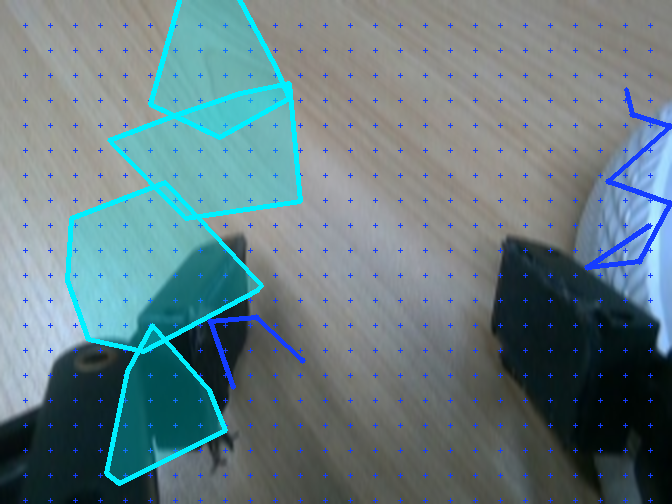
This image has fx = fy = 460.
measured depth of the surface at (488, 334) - 10.8 centimetres
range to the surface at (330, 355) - 10.5 centimetres
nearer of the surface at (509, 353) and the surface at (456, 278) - the surface at (509, 353)
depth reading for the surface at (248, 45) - 15.9 centimetres
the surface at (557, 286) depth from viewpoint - 7.2 centimetres
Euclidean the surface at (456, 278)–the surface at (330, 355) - 3.7 centimetres
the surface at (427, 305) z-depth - 11.2 centimetres
